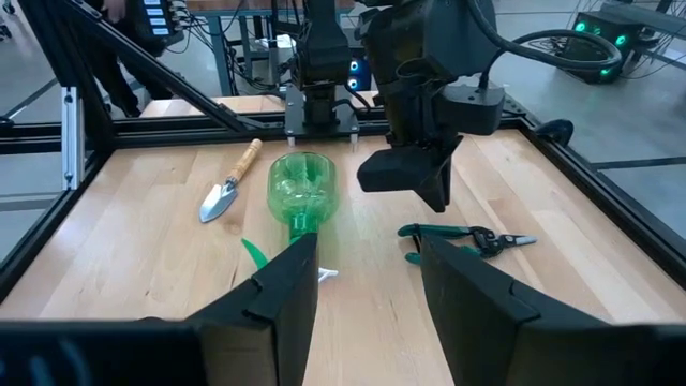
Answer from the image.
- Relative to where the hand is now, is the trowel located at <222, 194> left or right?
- Left
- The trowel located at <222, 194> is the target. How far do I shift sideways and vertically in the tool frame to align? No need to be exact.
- Left by 17 cm, down by 12 cm
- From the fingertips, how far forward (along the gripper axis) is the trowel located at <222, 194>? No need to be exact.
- 35 cm
